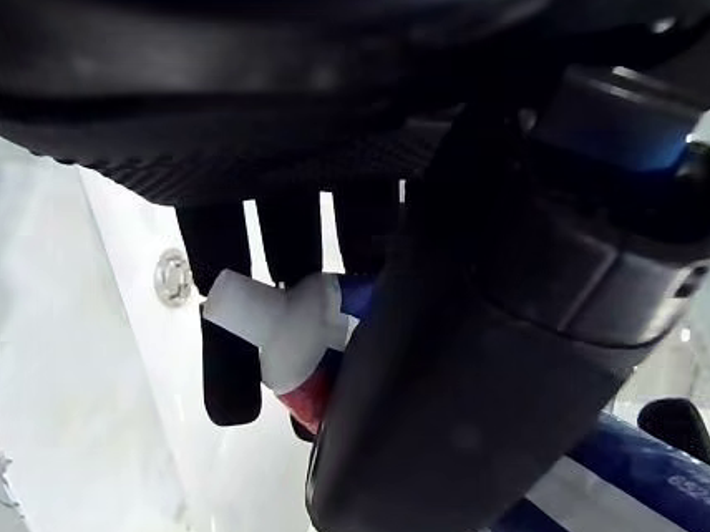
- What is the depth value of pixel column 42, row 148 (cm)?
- I'd say 6.6 cm.
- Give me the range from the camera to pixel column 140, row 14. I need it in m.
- Around 0.049 m.
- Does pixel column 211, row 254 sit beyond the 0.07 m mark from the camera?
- yes
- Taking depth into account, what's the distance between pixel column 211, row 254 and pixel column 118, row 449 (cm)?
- Straight line: 14.9 cm.
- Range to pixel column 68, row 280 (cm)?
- I'd estimate 20.4 cm.
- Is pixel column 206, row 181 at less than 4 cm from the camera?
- no
